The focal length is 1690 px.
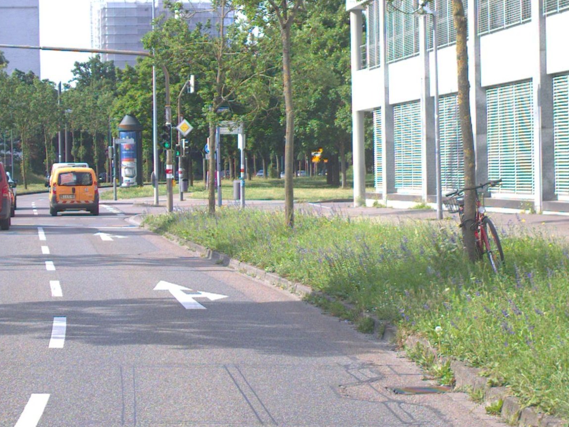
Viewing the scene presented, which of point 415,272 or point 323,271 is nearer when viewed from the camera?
point 415,272

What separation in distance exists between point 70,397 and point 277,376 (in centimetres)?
191

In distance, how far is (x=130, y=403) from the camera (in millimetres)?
11328

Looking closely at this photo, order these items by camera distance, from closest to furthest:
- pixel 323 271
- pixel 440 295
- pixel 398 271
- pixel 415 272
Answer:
pixel 440 295 < pixel 415 272 < pixel 398 271 < pixel 323 271

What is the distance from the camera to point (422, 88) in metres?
50.8

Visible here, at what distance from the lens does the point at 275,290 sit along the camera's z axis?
2186 centimetres

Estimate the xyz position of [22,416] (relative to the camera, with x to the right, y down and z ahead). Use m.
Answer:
(-1.65, 1.27, 10.62)

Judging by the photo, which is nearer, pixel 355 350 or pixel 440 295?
pixel 355 350

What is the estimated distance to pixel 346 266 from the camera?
21.9 meters

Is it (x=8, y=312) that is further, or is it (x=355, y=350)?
(x=8, y=312)

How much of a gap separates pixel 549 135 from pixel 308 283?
18.2 metres

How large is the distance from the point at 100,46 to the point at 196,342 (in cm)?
3978

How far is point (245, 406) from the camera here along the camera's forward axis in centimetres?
1126

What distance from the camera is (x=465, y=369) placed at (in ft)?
41.8

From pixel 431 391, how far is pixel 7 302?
8.50 m

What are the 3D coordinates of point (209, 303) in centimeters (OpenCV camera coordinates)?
(-87, 103, 1953)

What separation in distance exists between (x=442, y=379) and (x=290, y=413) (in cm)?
227

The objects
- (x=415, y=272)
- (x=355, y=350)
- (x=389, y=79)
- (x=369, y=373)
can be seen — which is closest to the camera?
(x=369, y=373)

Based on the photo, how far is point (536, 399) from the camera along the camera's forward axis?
10731 millimetres

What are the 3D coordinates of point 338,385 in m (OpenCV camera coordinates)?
(0.40, 1.24, 12.38)

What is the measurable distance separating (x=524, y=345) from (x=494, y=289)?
2.80m

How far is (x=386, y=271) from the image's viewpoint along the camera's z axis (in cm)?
1901

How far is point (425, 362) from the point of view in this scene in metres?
14.0
